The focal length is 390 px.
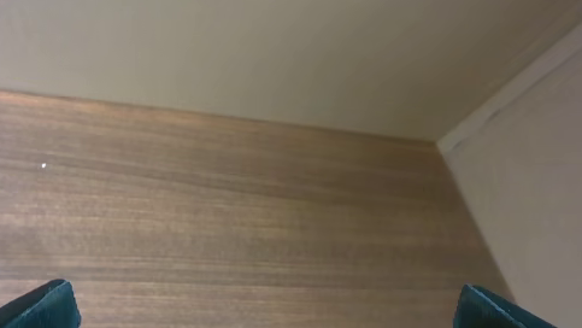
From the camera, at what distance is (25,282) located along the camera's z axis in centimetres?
34.0

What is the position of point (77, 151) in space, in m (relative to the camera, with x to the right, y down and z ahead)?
(-0.247, -0.015, 0.435)

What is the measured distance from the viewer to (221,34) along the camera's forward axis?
0.441 metres

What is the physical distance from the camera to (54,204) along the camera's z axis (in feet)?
1.281

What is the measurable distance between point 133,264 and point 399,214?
37.5 centimetres

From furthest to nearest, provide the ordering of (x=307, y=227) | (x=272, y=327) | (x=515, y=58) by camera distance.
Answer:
(x=515, y=58) > (x=307, y=227) > (x=272, y=327)

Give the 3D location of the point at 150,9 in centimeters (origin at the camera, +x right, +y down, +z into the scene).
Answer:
(-14.8, -16.3, 39.8)

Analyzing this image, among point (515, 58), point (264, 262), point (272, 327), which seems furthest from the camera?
point (515, 58)

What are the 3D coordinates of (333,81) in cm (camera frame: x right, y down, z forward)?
(5.7, -11.4, 54.1)

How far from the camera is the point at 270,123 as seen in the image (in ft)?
1.929

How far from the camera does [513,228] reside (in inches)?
23.62

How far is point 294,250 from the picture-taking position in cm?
47.7

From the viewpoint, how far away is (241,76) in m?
0.500

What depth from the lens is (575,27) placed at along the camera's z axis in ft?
1.764

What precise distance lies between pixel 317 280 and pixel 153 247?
0.630 ft

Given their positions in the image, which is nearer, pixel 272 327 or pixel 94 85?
pixel 272 327

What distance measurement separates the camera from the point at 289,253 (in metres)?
0.471

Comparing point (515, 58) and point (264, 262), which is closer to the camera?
point (264, 262)

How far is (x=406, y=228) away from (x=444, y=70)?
23.1 centimetres

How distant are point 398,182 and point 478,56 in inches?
8.40

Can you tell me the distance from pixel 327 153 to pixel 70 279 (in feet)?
1.240

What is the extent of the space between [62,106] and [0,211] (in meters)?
0.151

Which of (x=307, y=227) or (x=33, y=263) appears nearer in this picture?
(x=33, y=263)
